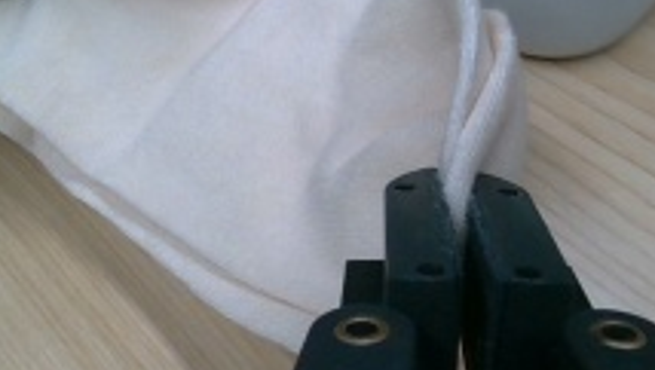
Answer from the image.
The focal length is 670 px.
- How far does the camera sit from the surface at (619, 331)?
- Approx. 68 mm
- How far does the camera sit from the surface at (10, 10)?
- Approx. 176 mm
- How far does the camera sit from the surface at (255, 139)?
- Approx. 147 mm
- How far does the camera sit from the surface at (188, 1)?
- Approx. 175 mm
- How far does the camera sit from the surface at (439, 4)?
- Approx. 146 mm
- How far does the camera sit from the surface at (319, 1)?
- Approx. 168 mm
